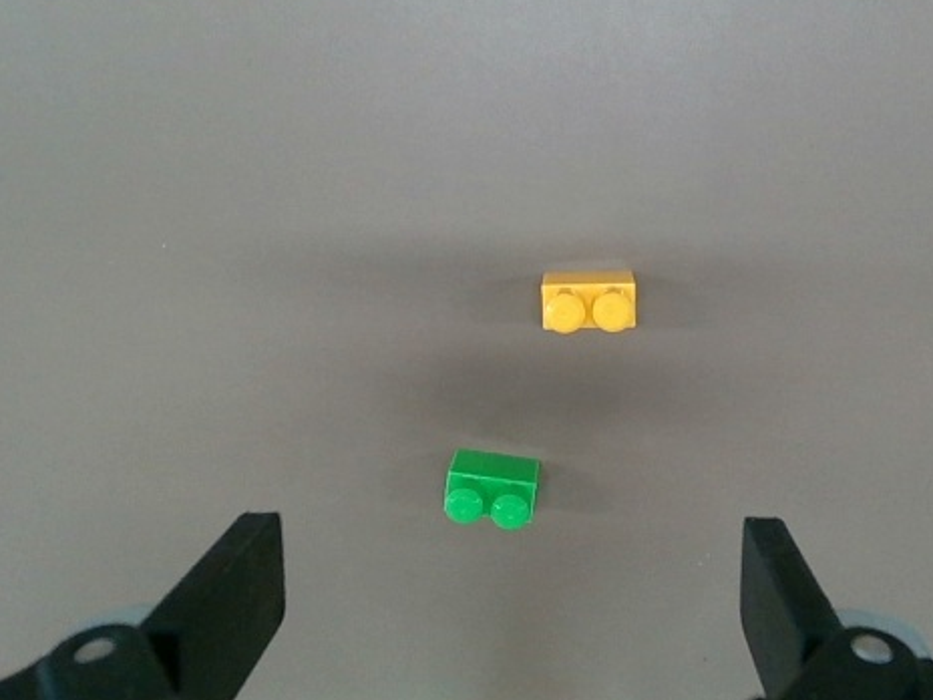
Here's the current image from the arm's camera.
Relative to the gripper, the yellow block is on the right.
